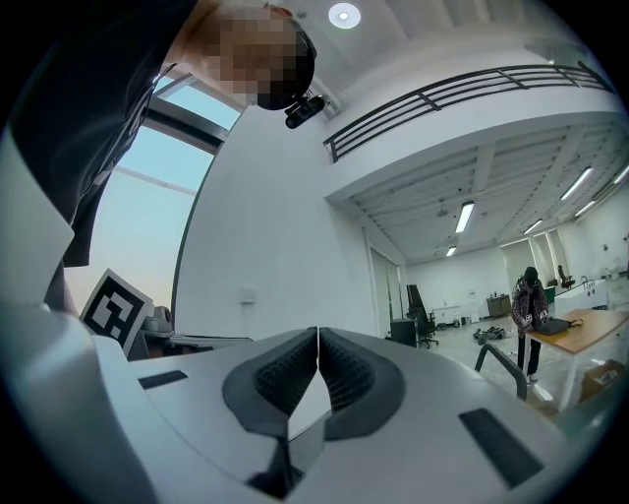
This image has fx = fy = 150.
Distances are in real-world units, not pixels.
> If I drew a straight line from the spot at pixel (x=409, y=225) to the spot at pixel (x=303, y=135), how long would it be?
Roughly 2.69 m in a straight line.
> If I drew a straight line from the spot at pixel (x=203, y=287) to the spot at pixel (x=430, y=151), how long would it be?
Roughly 2.02 m in a straight line.
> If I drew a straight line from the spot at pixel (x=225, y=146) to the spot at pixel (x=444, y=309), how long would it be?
Roughly 6.80 m in a straight line.
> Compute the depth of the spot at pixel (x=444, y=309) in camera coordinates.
It's 4.23 m away.
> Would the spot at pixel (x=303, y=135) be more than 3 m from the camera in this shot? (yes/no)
No
